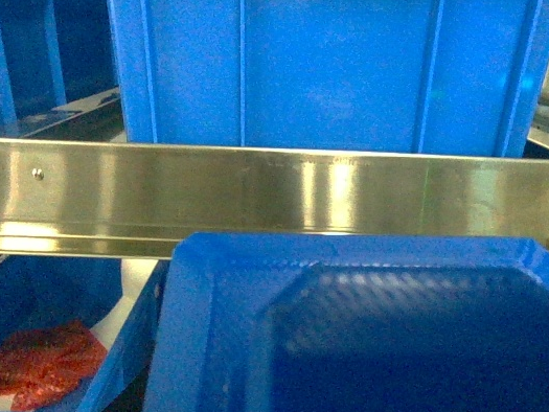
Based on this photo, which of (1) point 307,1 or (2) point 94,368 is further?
(2) point 94,368

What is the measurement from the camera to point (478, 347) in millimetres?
66

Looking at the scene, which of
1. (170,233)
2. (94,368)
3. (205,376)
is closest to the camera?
(205,376)

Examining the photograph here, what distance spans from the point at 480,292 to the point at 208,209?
249 millimetres

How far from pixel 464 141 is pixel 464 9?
0.312 feet

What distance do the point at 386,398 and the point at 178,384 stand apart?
33 millimetres

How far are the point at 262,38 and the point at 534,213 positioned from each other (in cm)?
23.4

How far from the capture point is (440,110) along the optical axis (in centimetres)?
31.0

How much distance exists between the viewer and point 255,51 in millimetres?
297

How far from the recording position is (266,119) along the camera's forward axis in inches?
12.43

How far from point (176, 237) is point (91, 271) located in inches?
29.80

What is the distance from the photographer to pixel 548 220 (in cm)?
30.4

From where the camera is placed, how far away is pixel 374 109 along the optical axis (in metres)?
0.310

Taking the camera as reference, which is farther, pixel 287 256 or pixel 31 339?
pixel 31 339

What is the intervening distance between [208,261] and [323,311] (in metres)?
0.028

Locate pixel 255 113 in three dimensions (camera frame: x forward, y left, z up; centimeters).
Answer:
(31.4, 1.4, 6.9)

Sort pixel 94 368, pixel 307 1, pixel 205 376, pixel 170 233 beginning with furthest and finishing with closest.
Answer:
pixel 94 368 > pixel 170 233 > pixel 307 1 > pixel 205 376

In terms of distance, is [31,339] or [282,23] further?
[31,339]

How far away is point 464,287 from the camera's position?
7.8cm

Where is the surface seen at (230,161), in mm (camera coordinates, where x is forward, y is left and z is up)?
(294, 30, 31)

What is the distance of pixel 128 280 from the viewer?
993 mm

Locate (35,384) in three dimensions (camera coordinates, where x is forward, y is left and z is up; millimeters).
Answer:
(773, 427, -319)

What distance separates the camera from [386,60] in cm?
29.5
